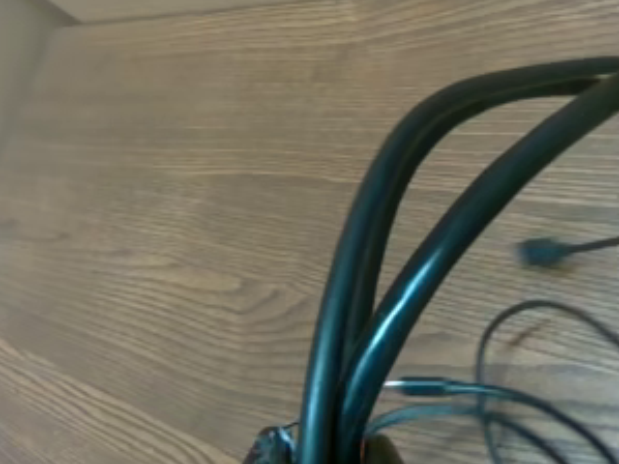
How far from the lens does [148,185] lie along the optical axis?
25.45 inches

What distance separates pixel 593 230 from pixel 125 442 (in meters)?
0.393

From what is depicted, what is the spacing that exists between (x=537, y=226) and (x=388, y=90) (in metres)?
0.169

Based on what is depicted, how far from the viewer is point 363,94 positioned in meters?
0.522

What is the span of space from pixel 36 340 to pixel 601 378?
52.7 centimetres

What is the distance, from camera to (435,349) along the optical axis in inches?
16.33

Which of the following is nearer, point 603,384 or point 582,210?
point 603,384

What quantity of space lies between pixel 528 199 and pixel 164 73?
426mm

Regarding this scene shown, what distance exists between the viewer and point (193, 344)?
1.773ft

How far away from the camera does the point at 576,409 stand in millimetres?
354

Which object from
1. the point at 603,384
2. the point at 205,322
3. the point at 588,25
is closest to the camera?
the point at 603,384

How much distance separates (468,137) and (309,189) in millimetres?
133

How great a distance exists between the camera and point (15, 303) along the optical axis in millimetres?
714

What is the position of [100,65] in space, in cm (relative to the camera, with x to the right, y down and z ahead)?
(-23.7, -19.1, 77.7)

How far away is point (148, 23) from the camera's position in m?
0.745

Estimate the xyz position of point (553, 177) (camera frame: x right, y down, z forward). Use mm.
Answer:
(151, -34, 405)

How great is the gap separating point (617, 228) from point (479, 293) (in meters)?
0.089

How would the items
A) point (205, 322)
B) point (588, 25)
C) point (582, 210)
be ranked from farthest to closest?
point (205, 322), point (588, 25), point (582, 210)

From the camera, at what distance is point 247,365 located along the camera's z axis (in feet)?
1.642

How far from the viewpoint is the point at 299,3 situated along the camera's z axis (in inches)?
23.82

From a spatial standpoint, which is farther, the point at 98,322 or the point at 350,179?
the point at 98,322

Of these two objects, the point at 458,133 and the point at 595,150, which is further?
the point at 458,133

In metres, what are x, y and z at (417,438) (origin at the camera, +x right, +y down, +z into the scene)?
(0.065, 0.124, 0.403)
